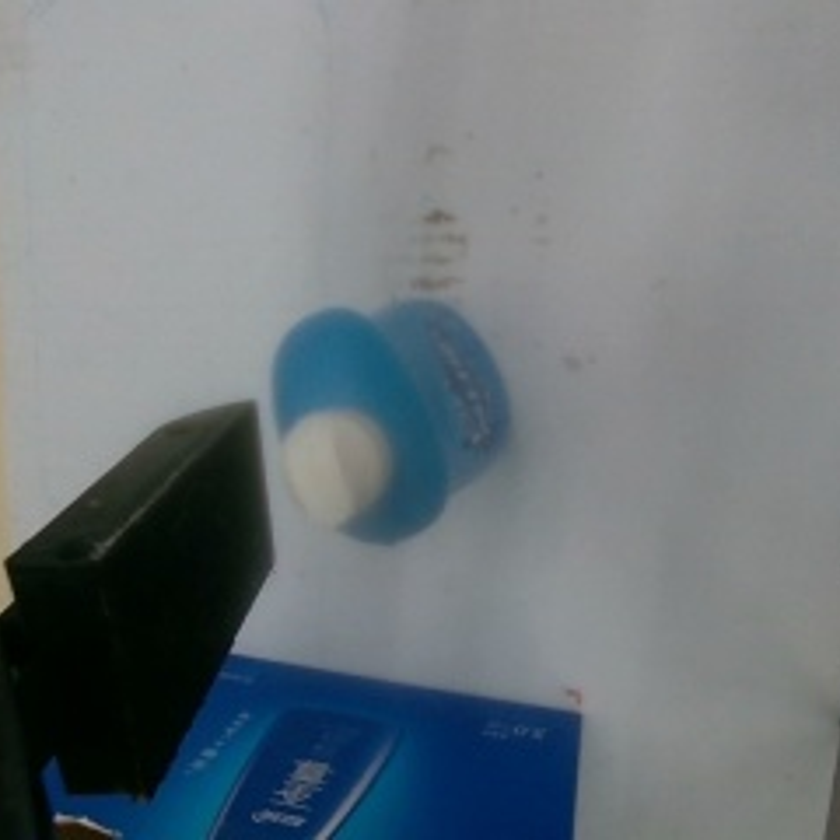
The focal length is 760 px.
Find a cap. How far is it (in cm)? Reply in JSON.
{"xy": [330, 467], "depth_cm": 22.1}
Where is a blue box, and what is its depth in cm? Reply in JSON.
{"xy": [323, 771], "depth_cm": 36.1}
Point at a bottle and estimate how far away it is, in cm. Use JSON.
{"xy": [418, 411], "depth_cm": 25.4}
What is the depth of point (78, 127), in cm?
42.8
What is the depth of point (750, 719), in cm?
41.4
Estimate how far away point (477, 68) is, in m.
0.39
